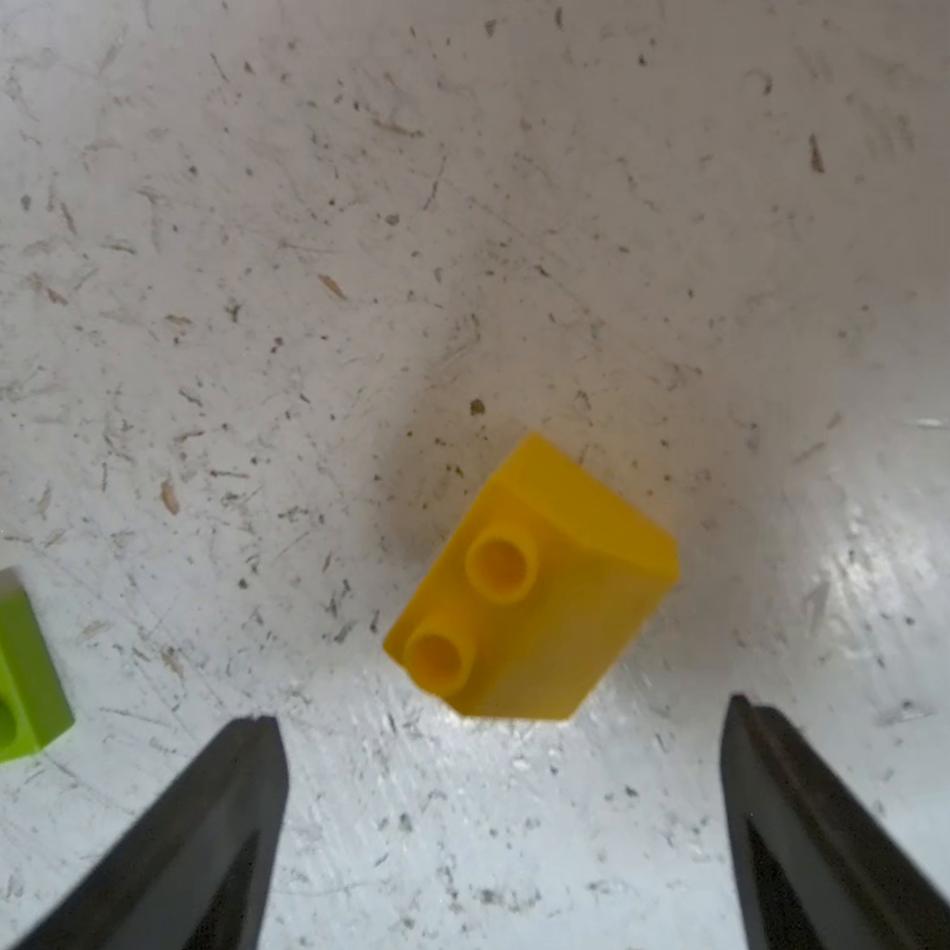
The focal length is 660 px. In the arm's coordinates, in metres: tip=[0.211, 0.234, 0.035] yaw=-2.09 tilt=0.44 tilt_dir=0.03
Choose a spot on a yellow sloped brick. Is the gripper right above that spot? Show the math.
Yellow sloped brick: pixel (538, 591)
Going straight down, the gripper lands at: (505, 731)
Gap right in the image ≈ 0.006 m
Gap up in the image ≈ 0.023 m
Image right, in the arm's axes = (cos(yaw), sin(yaw)) = (cos(-2.09), sin(-2.09)) = (-0.496, -0.868)
Image up, in the arm's axes = (-sin(yaw), cos(yaw)) = (0.868, -0.496)
Move = gap right * image right + gap up * image up = 0.006 * (-0.496, -0.868) + 0.023 * (0.868, -0.496) = (0.017, -0.017) m
Target = tip + move = (0.211, 0.234) + (0.017, -0.017) = (0.228, 0.217) m
Length of the move = sqrt(0.017^2 + (-0.017)^2) = 0.024 m
Lined up (within 0.02 m)? 0.024 >= 0.02, so no
